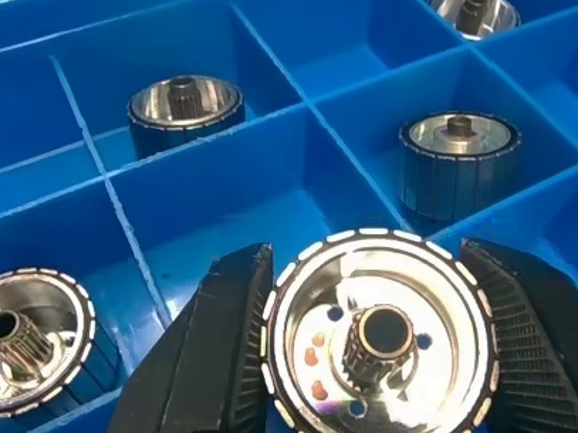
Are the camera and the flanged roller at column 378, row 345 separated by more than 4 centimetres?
yes
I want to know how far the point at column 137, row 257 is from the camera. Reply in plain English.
I'd estimate 13.2 centimetres.
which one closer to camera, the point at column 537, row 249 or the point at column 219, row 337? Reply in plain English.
It's the point at column 219, row 337.
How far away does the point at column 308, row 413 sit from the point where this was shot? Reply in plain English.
About 7.9 centimetres.
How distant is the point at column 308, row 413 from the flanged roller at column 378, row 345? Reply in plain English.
About 1.4 centimetres apart.
